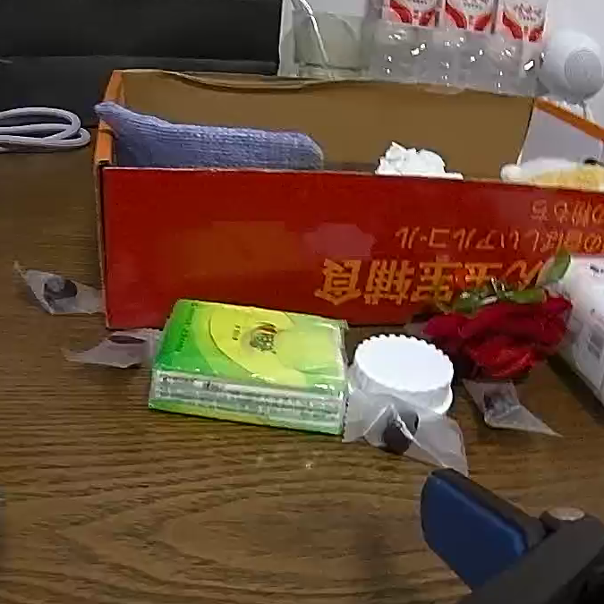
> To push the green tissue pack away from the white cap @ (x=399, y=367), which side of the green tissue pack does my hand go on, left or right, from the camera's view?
right
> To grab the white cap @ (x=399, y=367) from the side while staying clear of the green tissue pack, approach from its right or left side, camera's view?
right
